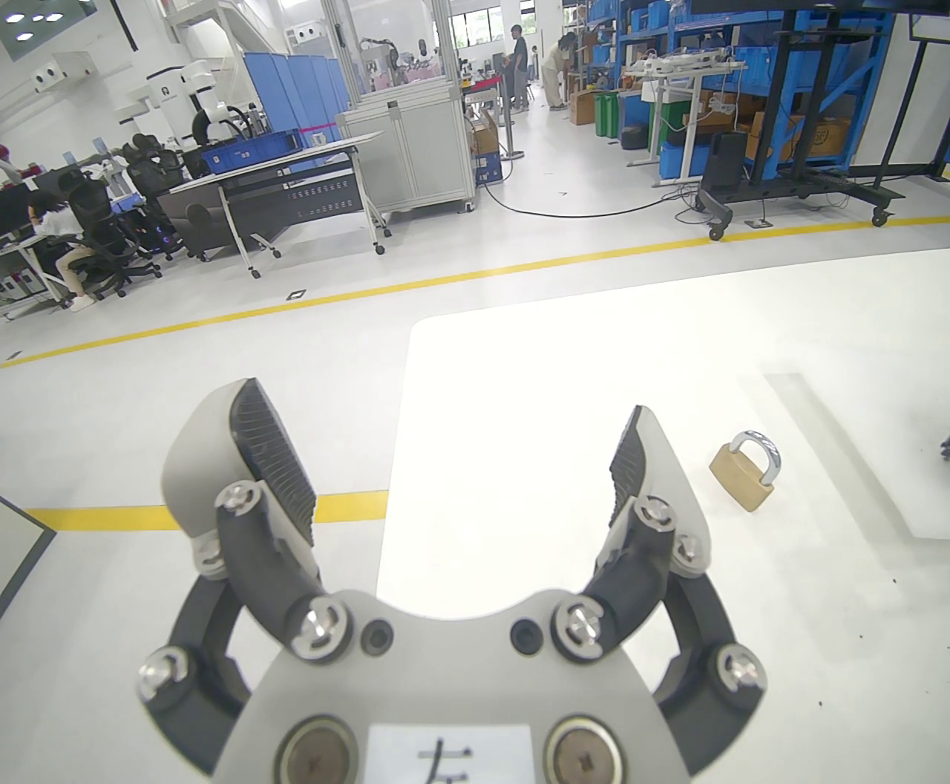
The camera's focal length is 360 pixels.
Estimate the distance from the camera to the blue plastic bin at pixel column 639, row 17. 347.4 centimetres
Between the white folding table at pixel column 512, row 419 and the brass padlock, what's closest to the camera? the brass padlock
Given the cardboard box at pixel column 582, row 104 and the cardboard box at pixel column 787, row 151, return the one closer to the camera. the cardboard box at pixel column 787, row 151
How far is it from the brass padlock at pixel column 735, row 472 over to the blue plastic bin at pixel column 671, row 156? 320.9 centimetres
